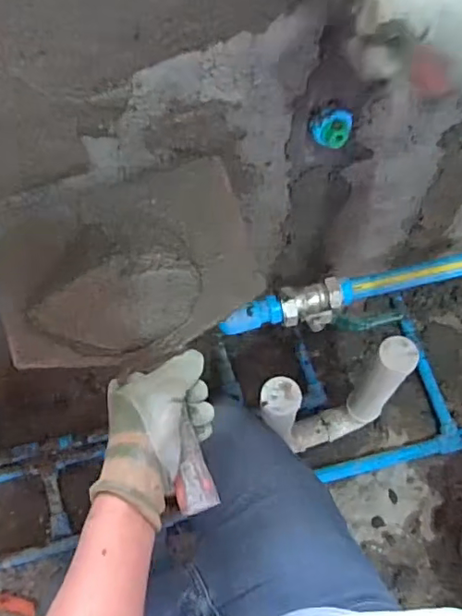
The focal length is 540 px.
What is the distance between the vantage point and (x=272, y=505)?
2.074 feet

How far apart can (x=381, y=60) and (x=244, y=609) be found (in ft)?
1.780

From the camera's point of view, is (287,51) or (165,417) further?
(287,51)

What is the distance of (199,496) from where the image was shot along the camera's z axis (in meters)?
0.454

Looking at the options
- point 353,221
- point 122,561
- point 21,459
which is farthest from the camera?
point 21,459

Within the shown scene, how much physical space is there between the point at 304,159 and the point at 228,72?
0.532 feet

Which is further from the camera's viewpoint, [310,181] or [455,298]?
[455,298]

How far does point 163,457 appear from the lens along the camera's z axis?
1.452 feet

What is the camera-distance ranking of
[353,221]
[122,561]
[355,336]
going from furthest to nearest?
1. [355,336]
2. [353,221]
3. [122,561]

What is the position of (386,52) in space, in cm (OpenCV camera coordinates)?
(10.8, -17.5, 39.4)

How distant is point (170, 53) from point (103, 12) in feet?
0.209

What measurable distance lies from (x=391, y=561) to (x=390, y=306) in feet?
1.540

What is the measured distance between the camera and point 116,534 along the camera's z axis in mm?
396

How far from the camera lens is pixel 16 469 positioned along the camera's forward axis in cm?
89.3

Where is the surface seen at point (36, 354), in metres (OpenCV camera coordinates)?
(-0.182, 0.045, 0.511)

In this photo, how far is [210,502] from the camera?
1.503 feet

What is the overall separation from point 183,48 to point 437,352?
0.758 m

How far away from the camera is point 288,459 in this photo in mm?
687

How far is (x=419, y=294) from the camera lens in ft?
3.453

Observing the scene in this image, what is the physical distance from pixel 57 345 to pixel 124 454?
14.0 centimetres

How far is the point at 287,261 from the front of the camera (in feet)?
2.752

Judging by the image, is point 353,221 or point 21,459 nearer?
point 353,221

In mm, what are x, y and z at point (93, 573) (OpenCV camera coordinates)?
(-101, 196, 381)
